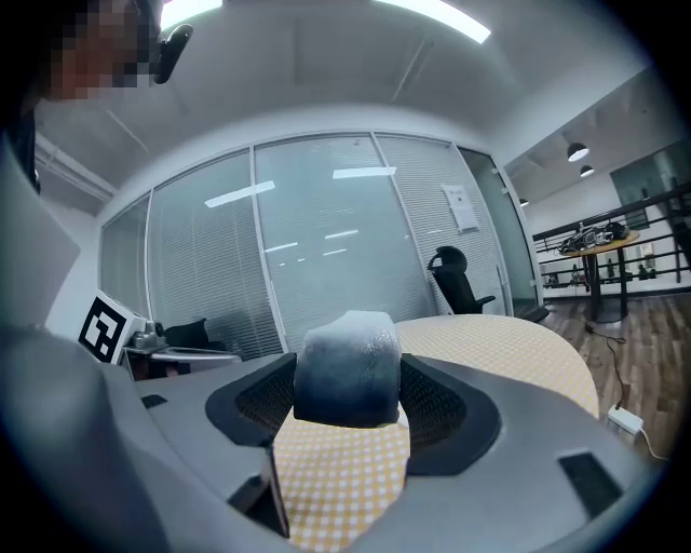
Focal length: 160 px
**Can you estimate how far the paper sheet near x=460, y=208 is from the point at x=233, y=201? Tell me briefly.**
My estimate is 193.1 cm.

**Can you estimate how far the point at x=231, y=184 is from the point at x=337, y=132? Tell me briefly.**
My estimate is 100.4 cm.

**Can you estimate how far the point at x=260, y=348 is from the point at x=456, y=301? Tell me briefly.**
My estimate is 125.5 cm.

